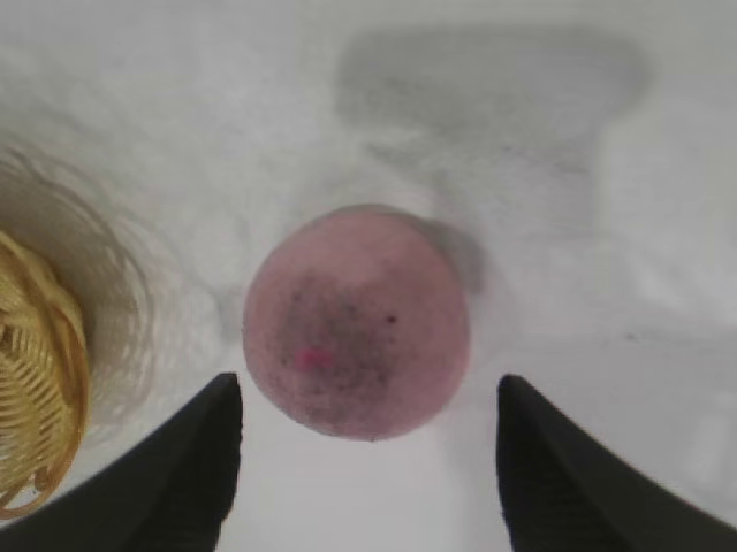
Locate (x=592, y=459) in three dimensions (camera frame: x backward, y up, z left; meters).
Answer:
(-0.088, -0.029, -0.033)

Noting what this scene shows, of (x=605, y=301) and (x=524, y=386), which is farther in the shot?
(x=605, y=301)

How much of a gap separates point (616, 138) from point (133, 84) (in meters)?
0.149

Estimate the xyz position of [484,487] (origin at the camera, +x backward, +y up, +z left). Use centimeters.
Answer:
(-19.9, -7.5, -3.7)

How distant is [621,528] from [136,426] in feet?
0.656

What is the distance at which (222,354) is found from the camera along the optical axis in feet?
0.694

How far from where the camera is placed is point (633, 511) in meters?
0.075

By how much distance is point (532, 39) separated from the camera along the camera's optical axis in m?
0.162

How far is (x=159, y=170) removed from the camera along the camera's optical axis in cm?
19.8

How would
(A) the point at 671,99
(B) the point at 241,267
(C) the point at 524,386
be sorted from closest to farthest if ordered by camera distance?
1. (C) the point at 524,386
2. (A) the point at 671,99
3. (B) the point at 241,267

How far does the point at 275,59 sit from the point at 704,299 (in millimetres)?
142

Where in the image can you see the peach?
[356, 322]

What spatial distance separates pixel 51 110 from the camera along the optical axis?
0.201 meters

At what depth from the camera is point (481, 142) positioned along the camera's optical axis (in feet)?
0.561

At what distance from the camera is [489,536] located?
0.667ft

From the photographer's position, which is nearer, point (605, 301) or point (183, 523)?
point (183, 523)

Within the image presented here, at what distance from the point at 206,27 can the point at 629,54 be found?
12.3 cm

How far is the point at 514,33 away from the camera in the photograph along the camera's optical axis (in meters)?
0.163
